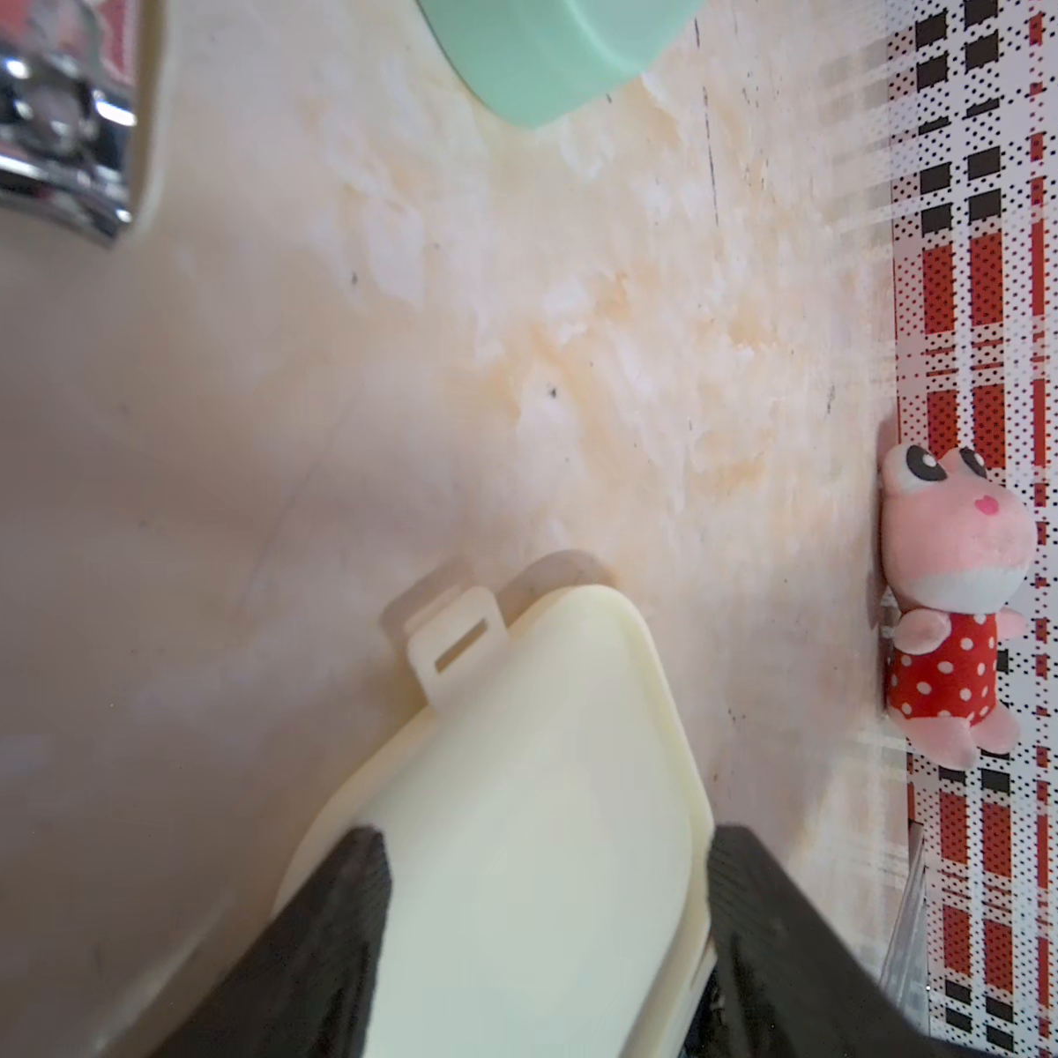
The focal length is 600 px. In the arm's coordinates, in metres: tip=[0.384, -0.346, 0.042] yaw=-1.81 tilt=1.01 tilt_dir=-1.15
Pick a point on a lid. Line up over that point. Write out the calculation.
Lid: at (549, 949)
Going straight down, the gripper lands at: (444, 821)
Offset right in the image ≈ 0.034 m
Offset up in the image ≈ -0.036 m
Image right, in the arm's axes = (cos(yaw), sin(yaw)) = (cos(-1.81), sin(-1.81)) = (-0.237, -0.972)
Image up, in the arm's axes = (-sin(yaw), cos(yaw)) = (0.972, -0.237)
Move = offset right × image right + offset up × image up = 0.034 × (-0.237, -0.972) + (-0.036) × (0.972, -0.237) = (-0.043, -0.025) m
Target = tip + move = (0.384, -0.346) + (-0.043, -0.025) = (0.341, -0.371) m
Length of the move = √((-0.043)² + (-0.025)²) = 0.050 m
Lined up already (within 0.02 m)? 0.050 ≥ 0.02, so no
